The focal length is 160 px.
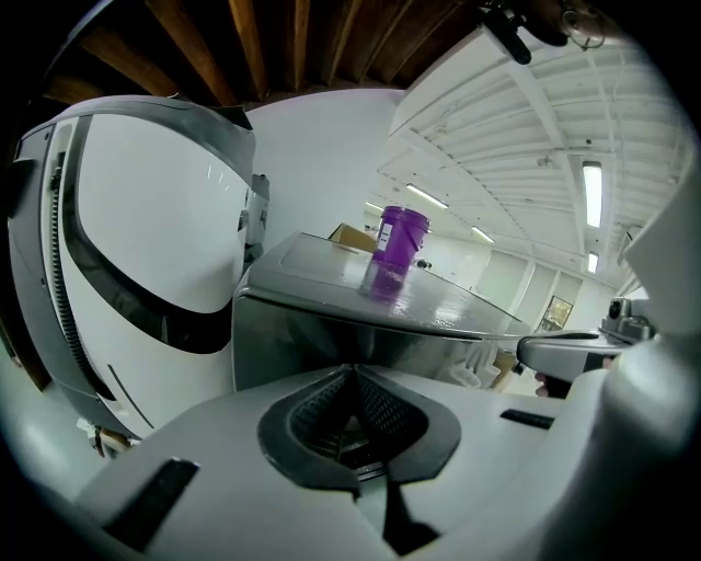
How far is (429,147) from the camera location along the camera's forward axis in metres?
1.930

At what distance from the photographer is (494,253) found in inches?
174.67

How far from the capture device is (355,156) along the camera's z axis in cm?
127.2

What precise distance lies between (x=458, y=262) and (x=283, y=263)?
21.897ft

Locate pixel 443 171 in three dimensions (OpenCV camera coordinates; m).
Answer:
(1.663, -1.970, 2.419)

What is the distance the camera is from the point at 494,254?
14.537ft

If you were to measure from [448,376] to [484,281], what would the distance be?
625.8 centimetres

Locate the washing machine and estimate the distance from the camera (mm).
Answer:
[301,334], 97 mm

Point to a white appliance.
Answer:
(142, 241)

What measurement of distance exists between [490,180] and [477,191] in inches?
19.58

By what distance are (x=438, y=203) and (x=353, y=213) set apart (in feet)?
10.007

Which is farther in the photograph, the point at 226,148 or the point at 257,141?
the point at 257,141

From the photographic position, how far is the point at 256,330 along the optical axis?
9.1 cm

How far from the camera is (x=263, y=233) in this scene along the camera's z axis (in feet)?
3.524

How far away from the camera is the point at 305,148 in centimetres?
112.2

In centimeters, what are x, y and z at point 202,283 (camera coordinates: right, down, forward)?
(-26.9, 0.4, 24.1)

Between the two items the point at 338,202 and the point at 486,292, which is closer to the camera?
the point at 338,202

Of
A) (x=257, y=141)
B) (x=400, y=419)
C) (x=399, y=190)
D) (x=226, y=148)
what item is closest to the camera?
(x=400, y=419)

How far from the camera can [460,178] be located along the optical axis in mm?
2357
